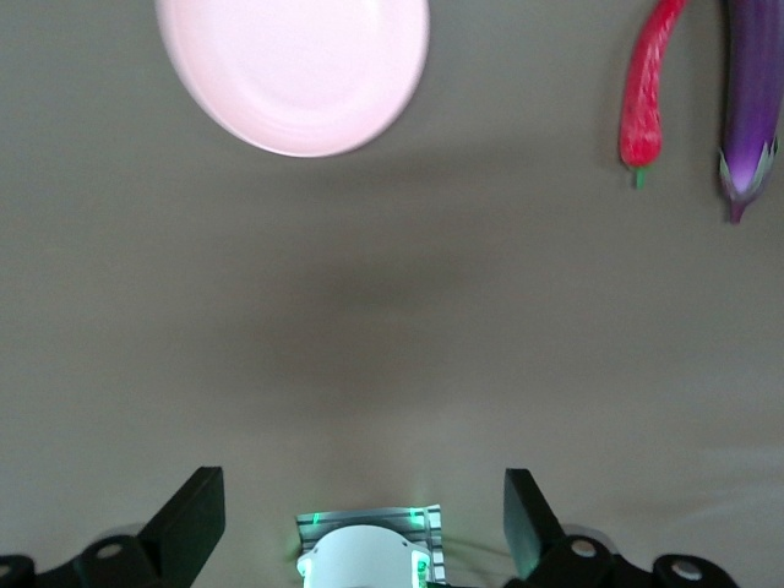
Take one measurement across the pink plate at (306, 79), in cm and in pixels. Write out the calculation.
Physical span ≈ 18.7 cm
Opposite edges: (181, 78), (418, 78)
Span in pixels = 418 - 181 = 237 px
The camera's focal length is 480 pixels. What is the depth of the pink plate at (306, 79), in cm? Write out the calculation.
Distance = focal length × physical span / span in pixels = 480 × 18.7 / 237 = 37.9 cm
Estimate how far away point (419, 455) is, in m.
0.574
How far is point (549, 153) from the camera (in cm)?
42.9
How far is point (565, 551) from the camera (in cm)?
10.3
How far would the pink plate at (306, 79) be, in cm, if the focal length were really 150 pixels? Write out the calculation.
Distance = focal length × physical span / span in pixels = 150 × 18.7 / 237 = 11.8 cm
